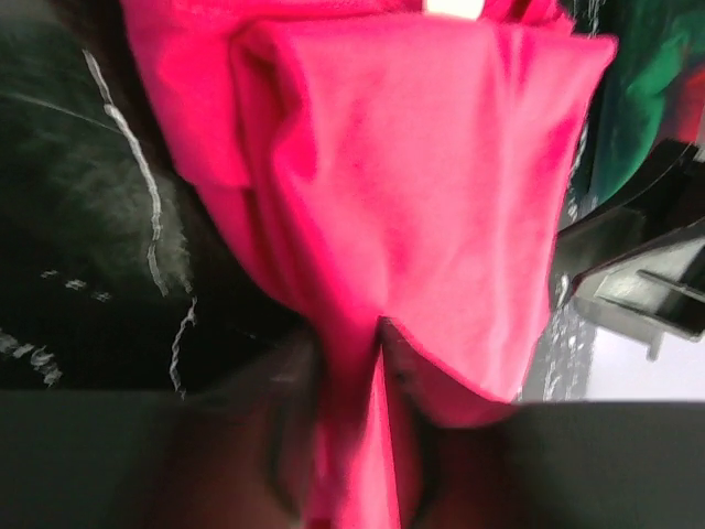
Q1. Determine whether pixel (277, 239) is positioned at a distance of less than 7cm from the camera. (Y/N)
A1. N.

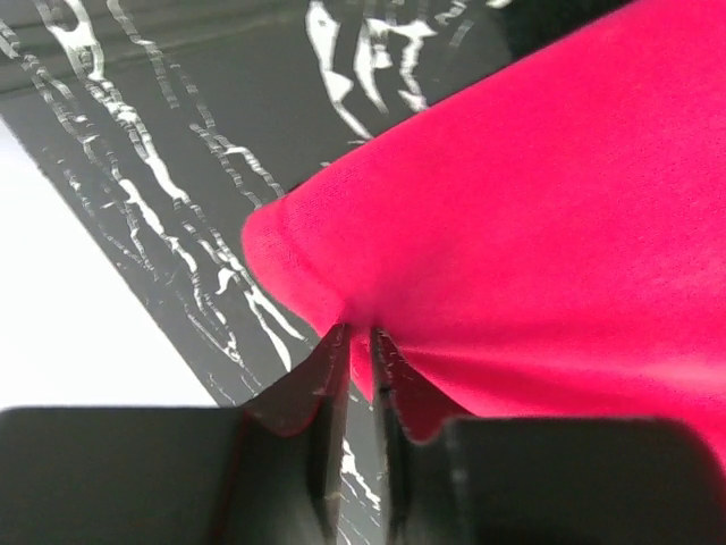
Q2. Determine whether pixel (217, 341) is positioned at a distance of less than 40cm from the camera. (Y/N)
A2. Y.

